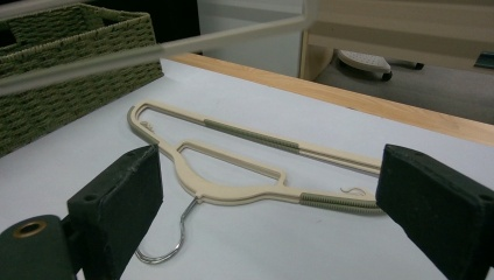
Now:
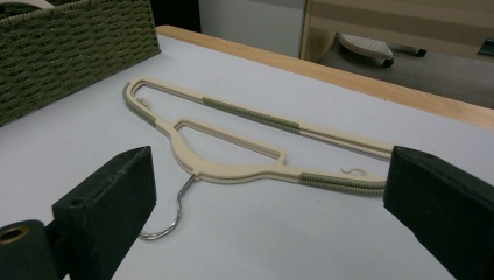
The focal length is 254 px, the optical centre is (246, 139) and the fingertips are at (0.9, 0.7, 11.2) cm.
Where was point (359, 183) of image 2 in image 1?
[358, 202]
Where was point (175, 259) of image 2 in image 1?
out of view
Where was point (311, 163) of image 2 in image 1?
[311, 183]
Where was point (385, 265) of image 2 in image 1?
out of view
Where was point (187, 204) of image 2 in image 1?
[190, 227]
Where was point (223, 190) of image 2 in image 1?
[225, 212]
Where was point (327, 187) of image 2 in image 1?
[328, 207]
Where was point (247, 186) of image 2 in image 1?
[249, 207]
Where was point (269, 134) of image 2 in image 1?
[270, 155]
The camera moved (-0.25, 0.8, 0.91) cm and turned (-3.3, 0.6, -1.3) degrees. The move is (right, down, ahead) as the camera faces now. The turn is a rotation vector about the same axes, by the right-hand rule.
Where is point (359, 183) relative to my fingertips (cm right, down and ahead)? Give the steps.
Match in image 1: (358, 202)
Lens distortion: small
With the camera's turn undone = (358, 202) rotated by (3.3, -0.6, 1.3) degrees = (352, 189)
Parallax in x = 352 - 359 = -7 px, too small to triangulate
Estimated depth ≈ 25.5 cm
Right of the camera = (x - centre x) · depth / focal length = (359 - 246) · 25.5 / 254 = 11.3 cm
Down from the camera = (y - centre y) · depth / focal length = (183 - 139) · 25.5 / 254 = 4.4 cm
From the fingertips = (right, down, depth) - fingertips = (11.3, 4.4, 25.5) - (0.9, 0.7, 11.2) = (10.4, 3.7, 14.3) cm
Between the fingers? no
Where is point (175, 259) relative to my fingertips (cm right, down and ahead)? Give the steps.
Match in image 1: out of view, so can't triangulate
Estimated depth ≈ 21.2 cm
Right of the camera = (x - centre x) · depth / focal length = (175 - 246) · 21.2 / 254 = -5.9 cm
Down from the camera = (y - centre y) · depth / focal length = (259 - 139) · 21.2 / 254 = 10.0 cm
From the fingertips = (right, down, depth) - fingertips = (-5.9, 10.0, 21.2) - (0.9, 0.7, 11.2) = (-6.8, 9.3, 10.0) cm
Between the fingers? no
